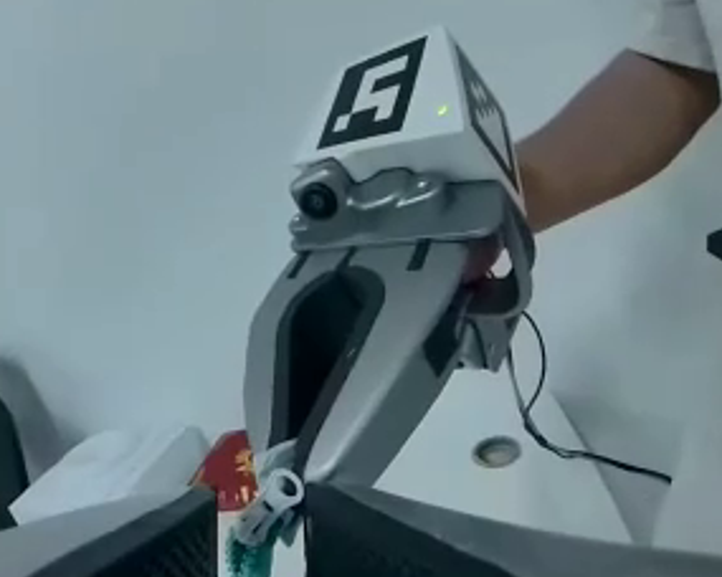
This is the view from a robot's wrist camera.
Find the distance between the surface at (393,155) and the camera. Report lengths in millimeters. 156 millimeters
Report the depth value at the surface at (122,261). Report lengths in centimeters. 65.0 centimeters
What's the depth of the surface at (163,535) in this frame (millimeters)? 65 millimeters
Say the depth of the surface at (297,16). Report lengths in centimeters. 52.1 centimeters
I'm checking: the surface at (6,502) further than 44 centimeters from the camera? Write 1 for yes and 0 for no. 1
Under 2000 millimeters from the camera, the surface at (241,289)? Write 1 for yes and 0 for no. 1
